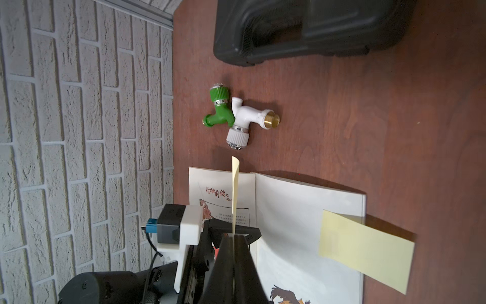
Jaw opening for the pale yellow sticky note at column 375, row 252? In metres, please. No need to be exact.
I'd put it at 0.05 metres.
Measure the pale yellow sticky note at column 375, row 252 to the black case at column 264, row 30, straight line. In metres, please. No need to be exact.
Close to 0.28 metres.
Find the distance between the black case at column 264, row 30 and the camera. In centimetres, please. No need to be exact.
Somewhere near 23 centimetres.
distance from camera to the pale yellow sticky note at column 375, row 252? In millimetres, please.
I'd say 176 millimetres.
